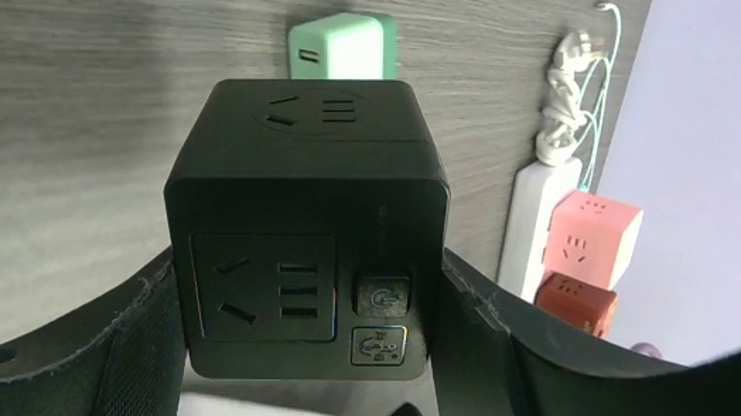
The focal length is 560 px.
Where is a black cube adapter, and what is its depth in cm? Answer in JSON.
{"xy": [307, 186], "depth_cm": 10.8}
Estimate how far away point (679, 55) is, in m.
0.668
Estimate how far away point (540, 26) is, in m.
0.425
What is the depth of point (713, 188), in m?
0.664
